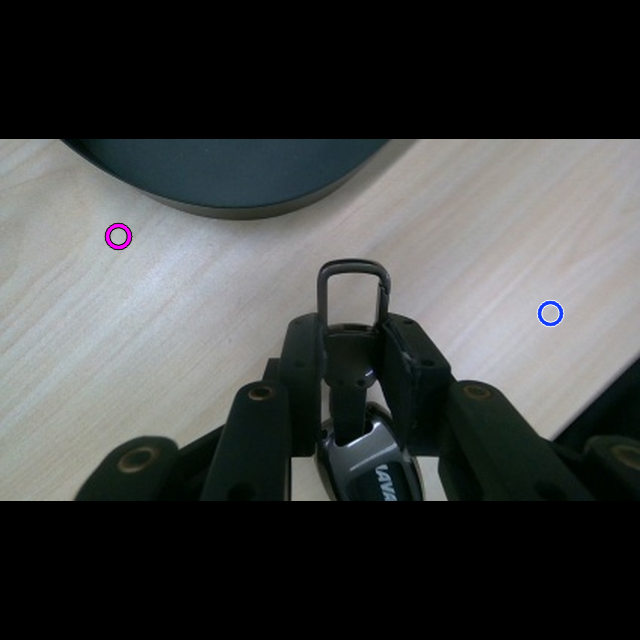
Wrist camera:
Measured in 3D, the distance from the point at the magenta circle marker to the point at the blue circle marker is 21.2 centimeters.
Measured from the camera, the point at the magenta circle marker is 13.5 centimeters away.
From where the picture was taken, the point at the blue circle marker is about 17.3 centimeters away.
